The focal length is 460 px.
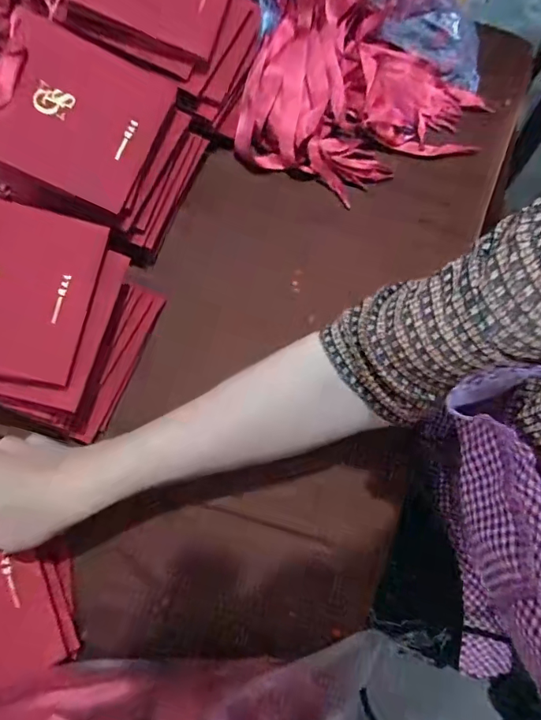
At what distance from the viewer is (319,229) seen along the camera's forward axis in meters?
0.519

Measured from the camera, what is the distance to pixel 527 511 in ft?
0.817

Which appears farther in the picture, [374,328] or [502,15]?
[502,15]

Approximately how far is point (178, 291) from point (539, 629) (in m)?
0.474

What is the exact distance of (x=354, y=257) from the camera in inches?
20.93

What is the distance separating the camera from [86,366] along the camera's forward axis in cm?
38.6

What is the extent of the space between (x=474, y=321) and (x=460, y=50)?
1.399ft

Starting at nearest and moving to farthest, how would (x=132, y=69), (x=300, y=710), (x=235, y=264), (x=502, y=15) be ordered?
(x=300, y=710)
(x=132, y=69)
(x=235, y=264)
(x=502, y=15)

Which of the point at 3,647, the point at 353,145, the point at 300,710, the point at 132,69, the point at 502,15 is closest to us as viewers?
the point at 300,710

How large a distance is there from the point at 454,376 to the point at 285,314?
0.330 metres

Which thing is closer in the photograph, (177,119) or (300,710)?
(300,710)

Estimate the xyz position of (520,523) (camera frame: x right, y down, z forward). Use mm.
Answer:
(138, 89, 254)

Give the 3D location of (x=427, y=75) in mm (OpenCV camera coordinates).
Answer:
(177, -322, 503)

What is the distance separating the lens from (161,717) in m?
0.270

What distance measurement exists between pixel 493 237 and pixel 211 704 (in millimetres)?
313

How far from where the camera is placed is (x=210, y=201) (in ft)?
1.683

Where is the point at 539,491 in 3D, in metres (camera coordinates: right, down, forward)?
(0.141, 0.067, 0.240)

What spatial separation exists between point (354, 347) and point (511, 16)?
143.3cm

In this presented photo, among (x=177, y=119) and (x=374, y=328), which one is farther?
(x=177, y=119)

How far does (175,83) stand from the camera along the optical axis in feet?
1.480

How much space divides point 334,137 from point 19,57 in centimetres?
31.1

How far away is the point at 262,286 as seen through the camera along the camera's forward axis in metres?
0.571

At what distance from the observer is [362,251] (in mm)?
526
